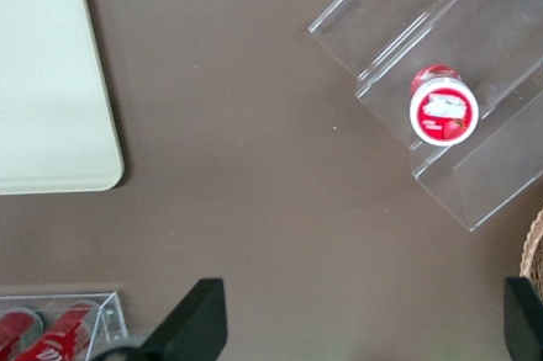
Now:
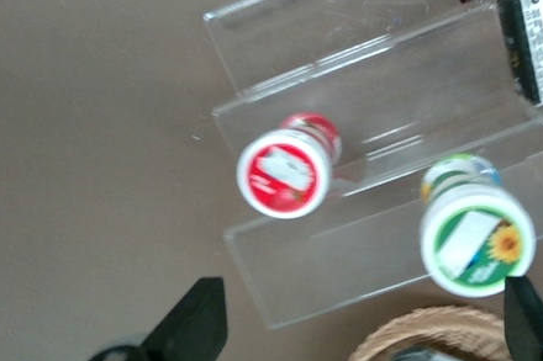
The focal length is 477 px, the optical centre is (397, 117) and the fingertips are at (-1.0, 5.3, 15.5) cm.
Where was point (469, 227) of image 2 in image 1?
out of view
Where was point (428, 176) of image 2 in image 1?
out of view
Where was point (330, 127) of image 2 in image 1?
[450, 69]
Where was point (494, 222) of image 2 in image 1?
out of view
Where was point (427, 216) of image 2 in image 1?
out of view
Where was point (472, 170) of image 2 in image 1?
out of view
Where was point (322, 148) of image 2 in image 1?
[462, 82]
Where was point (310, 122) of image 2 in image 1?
[436, 71]
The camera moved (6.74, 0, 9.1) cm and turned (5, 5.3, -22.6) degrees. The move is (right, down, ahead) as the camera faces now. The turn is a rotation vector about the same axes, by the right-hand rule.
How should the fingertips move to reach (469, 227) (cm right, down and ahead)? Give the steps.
In image 1: out of view, so can't triangulate
Estimated depth ~ 23.5 cm
Right of the camera = (x - centre x) * depth / focal length = (469 - 397) * 23.5 / 477 = 3.5 cm
Down from the camera = (y - centre y) * depth / focal length = (227 - 117) * 23.5 / 477 = 5.4 cm
From the fingertips = (right, down, depth) - fingertips = (3.5, 5.4, 23.5) - (-1.0, 5.3, 15.5) = (4.5, 0.1, 8.0) cm
Would the fingertips close on that exact spot? no
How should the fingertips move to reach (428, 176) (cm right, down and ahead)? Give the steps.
In image 1: out of view, so can't triangulate
Estimated depth ~ 30.1 cm
Right of the camera = (x - centre x) * depth / focal length = (428 - 397) * 30.1 / 477 = 2.0 cm
Down from the camera = (y - centre y) * depth / focal length = (176 - 117) * 30.1 / 477 = 3.7 cm
From the fingertips = (right, down, depth) - fingertips = (2.0, 3.7, 30.1) - (-1.0, 5.3, 15.5) = (3.0, -1.6, 14.6) cm
Would the fingertips close on that exact spot? no
